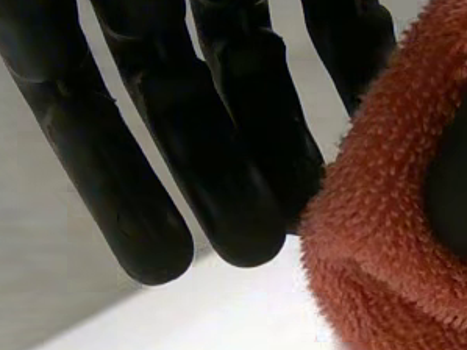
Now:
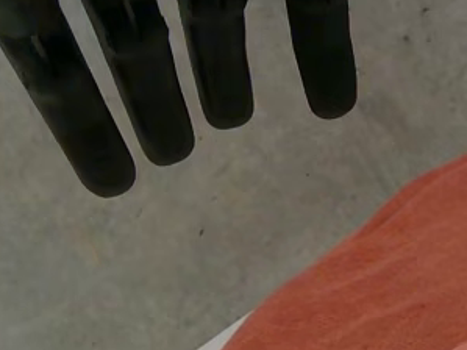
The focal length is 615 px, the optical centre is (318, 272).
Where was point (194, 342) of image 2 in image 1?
out of view
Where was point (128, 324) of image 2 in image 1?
out of view
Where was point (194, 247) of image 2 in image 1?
out of view
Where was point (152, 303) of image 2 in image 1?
out of view
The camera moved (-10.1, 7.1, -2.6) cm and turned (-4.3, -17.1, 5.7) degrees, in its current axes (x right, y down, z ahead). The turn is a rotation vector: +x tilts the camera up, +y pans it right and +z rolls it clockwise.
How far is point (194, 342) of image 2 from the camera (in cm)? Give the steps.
Match in image 1: out of view, so can't triangulate
Depth ≈ 66.0 cm
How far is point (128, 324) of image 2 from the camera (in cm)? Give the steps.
Match in image 1: out of view, so can't triangulate
Depth ≈ 63.8 cm
